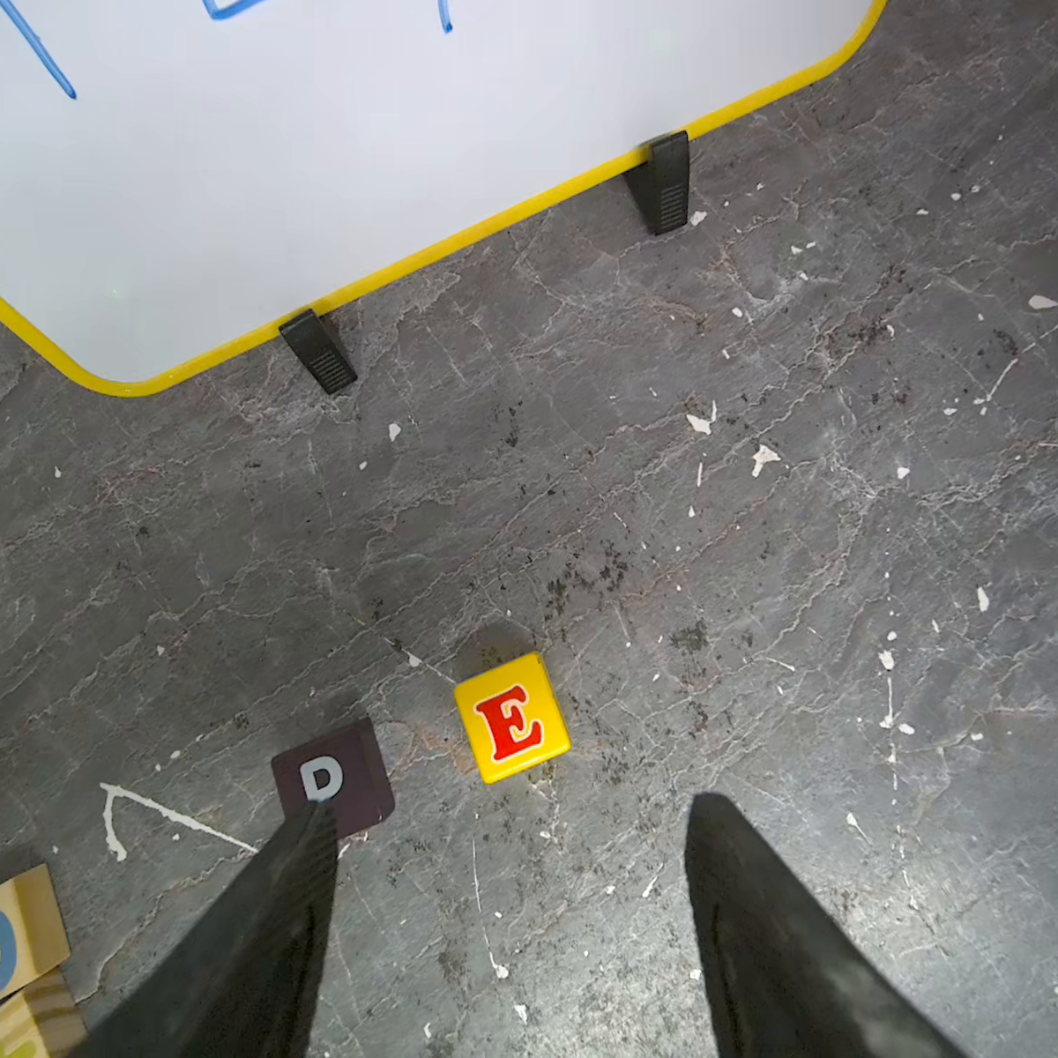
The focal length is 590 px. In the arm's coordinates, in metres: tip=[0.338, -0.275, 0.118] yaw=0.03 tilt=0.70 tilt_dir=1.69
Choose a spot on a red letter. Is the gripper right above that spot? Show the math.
Red letter: at (503, 718)
Going straight down, the gripper lands at: (535, 750)
Offset right in the image ≈ -0.010 m
Offset up in the image ≈ 0.009 m
Image right, in the arm's axes = (cos(yaw), sin(yaw)) = (cos(0.03), sin(0.03)) = (1.000, 0.030)
Image up, in the arm's axes = (-sin(yaw), cos(yaw)) = (-0.030, 1.000)
Move = offset right × image right + offset up × image up = -0.010 × (1.000, 0.030) + 0.009 × (-0.030, 1.000) = (-0.010, 0.009) m
Goal = tip + move = (0.338, -0.275) + (-0.010, 0.009) = (0.328, -0.266) m
Distance to move = √((-0.010)² + 0.009²) = 0.013 m
Lined up (within 0.02 m)? 0.013 < 0.02, so yes
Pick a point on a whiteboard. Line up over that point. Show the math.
Whiteboard: at (162, 170)
Going straight down, the gripper lands at: (535, 750)
Offset right in the image ≈ -0.100 m
Offset up in the image ≈ 0.150 m
Image right, in the arm's axes = (cos(yaw), sin(yaw)) = (cos(0.03), sin(0.03)) = (1.000, 0.030)
Image up, in the arm's axes = (-sin(yaw), cos(yaw)) = (-0.030, 1.000)
Move = offset right × image right + offset up × image up = -0.100 × (1.000, 0.030) + 0.150 × (-0.030, 1.000) = (-0.105, 0.147) m
Goal = tip + move = (0.338, -0.275) + (-0.105, 0.147) = (0.233, -0.128) m
Distance to move = √((-0.105)² + 0.147²) = 0.181 m
Lined up to begin with (within 0.02 m)? 0.181 ≥ 0.02, so no
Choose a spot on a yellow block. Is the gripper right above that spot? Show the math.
Yellow block: at (3, 945)
Going straight down, the gripper lands at: (535, 750)
Offset right in the image ≈ -0.170 m
Offset up in the image ≈ -0.057 m
Image right, in the arm's axes = (cos(yaw), sin(yaw)) = (cos(0.03), sin(0.03)) = (1.000, 0.030)
Image up, in the arm's axes = (-sin(yaw), cos(yaw)) = (-0.030, 1.000)
Move = offset right × image right + offset up × image up = -0.170 × (1.000, 0.030) + (-0.057) × (-0.030, 1.000) = (-0.168, -0.062) m
Goal = tip + move = (0.338, -0.275) + (-0.168, -0.062) = (0.170, -0.337) m
Distance to move = √((-0.168)² + (-0.062)²) = 0.179 m
Lined up (within 0.02 m)? 0.179 ≥ 0.02, so no
